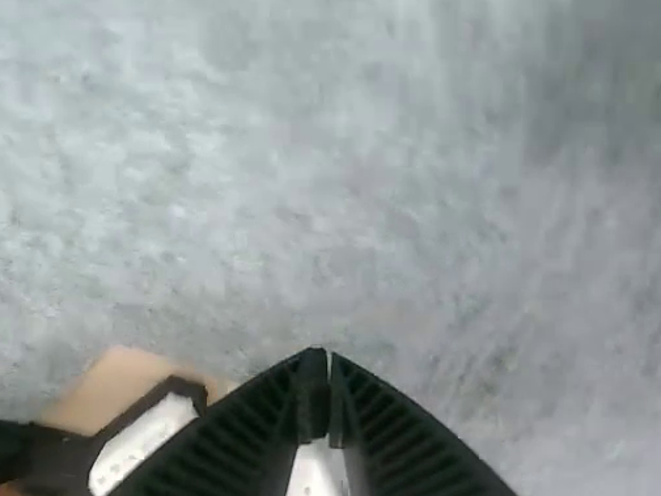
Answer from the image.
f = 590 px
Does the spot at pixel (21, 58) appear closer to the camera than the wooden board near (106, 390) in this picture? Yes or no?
Yes.

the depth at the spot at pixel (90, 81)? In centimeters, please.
18.3 cm from the camera.

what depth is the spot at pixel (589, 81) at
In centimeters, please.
The spot at pixel (589, 81) sits about 16.4 cm away.

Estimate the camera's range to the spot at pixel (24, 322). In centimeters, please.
Looks like 23.2 cm.

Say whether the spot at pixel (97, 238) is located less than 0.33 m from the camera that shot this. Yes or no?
Yes.

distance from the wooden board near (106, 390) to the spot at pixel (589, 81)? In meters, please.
That's roughly 0.210 m.

